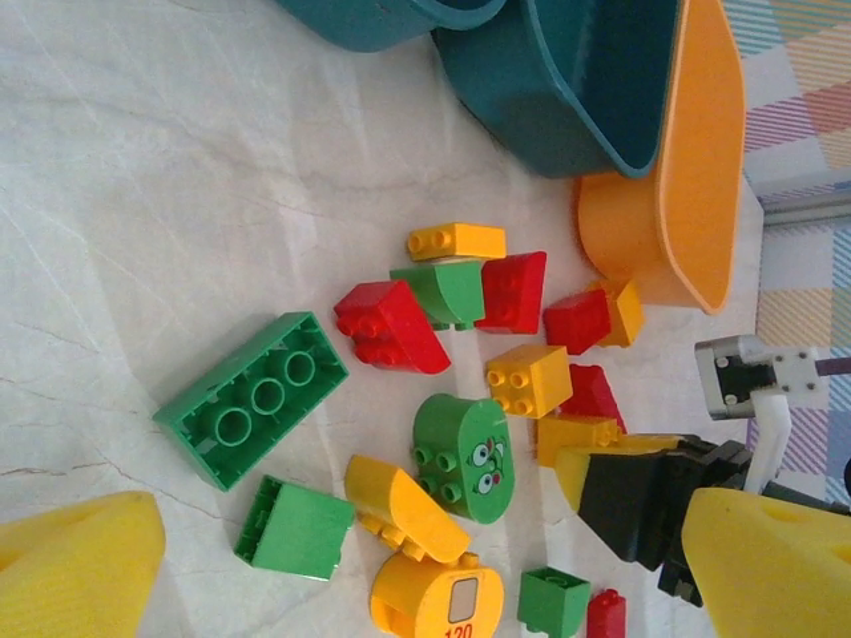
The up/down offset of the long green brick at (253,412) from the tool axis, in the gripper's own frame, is 1.6 in down.
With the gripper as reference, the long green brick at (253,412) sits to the left.
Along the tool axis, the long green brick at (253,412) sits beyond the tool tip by 3.4 in.
